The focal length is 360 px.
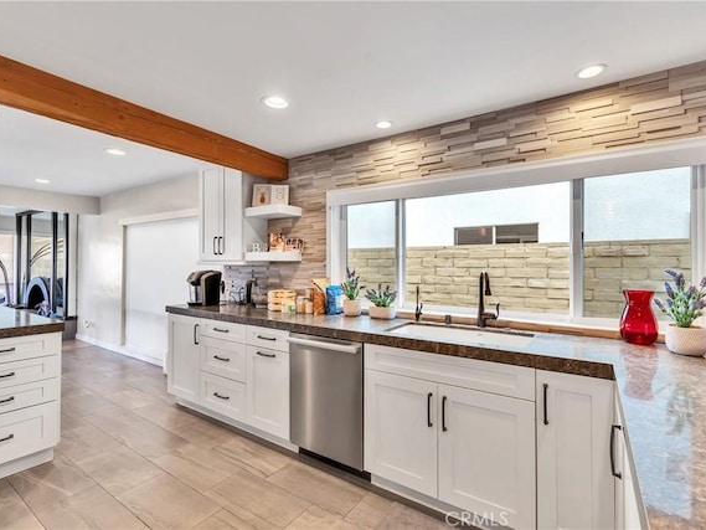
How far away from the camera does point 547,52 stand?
1.76 meters

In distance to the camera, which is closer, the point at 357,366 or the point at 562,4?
the point at 562,4

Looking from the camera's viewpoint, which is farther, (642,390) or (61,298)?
(61,298)

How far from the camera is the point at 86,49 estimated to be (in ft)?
5.66

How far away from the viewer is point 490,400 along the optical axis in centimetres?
176

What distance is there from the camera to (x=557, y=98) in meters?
2.20

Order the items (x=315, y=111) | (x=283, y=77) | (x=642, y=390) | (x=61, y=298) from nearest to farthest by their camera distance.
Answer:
(x=642, y=390)
(x=283, y=77)
(x=315, y=111)
(x=61, y=298)

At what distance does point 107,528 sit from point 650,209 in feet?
11.1

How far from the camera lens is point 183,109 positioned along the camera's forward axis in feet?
7.97

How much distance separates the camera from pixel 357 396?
7.18ft

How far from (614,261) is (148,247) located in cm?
538

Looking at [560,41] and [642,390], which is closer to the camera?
[642,390]

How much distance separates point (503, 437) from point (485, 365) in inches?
13.6

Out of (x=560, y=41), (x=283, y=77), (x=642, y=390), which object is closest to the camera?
(x=642, y=390)

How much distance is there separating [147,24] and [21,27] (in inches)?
22.1

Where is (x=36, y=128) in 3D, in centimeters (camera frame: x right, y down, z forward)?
(-250, -108, 283)

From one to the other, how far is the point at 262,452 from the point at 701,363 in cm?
257

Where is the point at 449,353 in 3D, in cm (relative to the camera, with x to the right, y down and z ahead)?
(50, 45, 185)

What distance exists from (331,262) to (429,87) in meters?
1.66

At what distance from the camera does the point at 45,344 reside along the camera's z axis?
7.76ft

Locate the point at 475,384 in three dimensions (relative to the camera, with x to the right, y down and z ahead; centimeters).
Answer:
(61, 60, 180)

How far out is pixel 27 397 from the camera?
2291mm

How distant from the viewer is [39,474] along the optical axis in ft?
7.49
